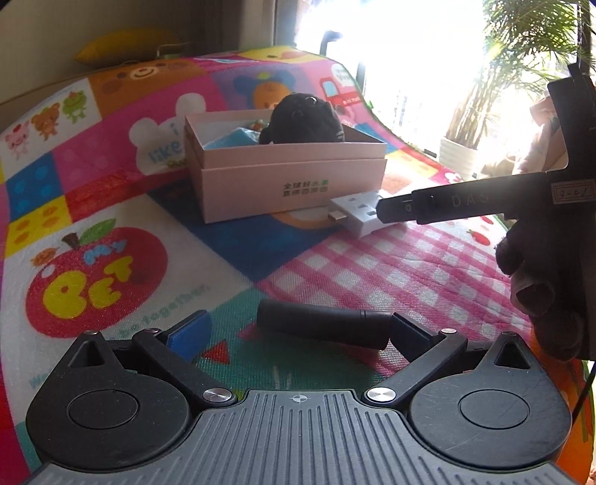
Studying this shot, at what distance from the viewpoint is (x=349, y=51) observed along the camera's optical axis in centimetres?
233.8

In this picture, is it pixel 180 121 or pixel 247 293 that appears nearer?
pixel 247 293

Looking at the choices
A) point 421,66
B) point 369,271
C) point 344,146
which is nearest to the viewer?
point 369,271

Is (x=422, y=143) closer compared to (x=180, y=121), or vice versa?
(x=180, y=121)

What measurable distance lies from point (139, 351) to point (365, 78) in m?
2.897

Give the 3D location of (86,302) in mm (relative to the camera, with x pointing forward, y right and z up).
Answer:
(149, -146, -39)

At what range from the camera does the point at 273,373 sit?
133mm

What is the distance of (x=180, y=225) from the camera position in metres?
0.234

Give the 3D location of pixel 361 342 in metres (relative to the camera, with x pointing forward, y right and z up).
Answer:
(0.135, 0.032, -0.049)

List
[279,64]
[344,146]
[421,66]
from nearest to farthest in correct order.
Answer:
1. [344,146]
2. [279,64]
3. [421,66]

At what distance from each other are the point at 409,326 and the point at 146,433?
107 millimetres

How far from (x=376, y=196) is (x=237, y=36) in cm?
63.4

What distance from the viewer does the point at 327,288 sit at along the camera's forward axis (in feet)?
0.616

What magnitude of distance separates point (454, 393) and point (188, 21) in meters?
1.382

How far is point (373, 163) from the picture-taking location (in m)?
0.279

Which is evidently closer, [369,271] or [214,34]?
[369,271]

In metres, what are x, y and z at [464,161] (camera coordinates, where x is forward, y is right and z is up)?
(1.410, 1.002, 0.512)

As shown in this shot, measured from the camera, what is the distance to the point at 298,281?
19.2 cm

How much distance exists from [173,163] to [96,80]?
9.14 inches

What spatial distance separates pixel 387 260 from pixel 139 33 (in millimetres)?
1081

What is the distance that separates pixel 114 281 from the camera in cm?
16.9

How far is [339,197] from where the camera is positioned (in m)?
0.284

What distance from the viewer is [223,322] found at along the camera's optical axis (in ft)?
0.514
